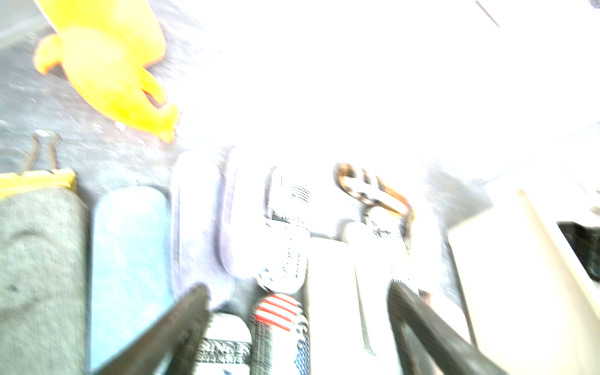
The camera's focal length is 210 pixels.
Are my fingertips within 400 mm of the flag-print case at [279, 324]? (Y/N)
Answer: Y
